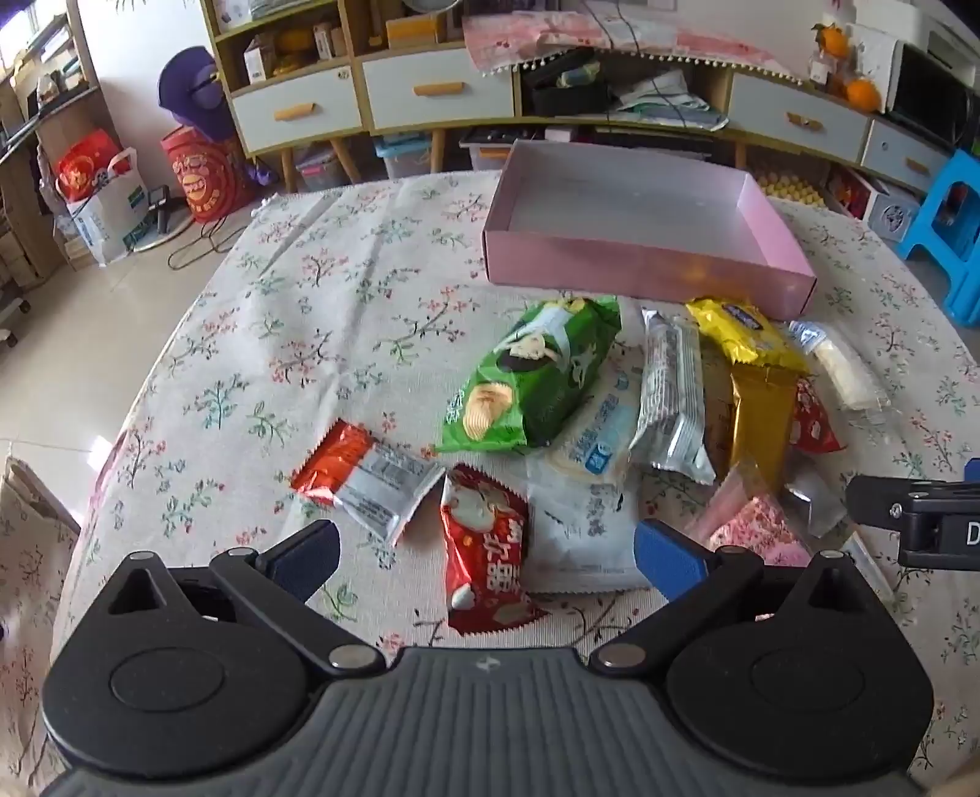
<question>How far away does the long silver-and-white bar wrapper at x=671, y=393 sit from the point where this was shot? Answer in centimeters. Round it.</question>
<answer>~20 centimeters.</answer>
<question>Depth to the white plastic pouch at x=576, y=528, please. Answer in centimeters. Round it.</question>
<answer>~20 centimeters.</answer>
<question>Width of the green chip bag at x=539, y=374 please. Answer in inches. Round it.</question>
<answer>~2 inches.</answer>
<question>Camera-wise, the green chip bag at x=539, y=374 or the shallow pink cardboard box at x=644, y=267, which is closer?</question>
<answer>The green chip bag.</answer>
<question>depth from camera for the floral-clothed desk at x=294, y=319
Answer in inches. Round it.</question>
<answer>~13 inches.</answer>
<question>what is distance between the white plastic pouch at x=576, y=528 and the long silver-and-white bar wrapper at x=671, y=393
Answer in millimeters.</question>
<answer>~78 millimeters.</answer>
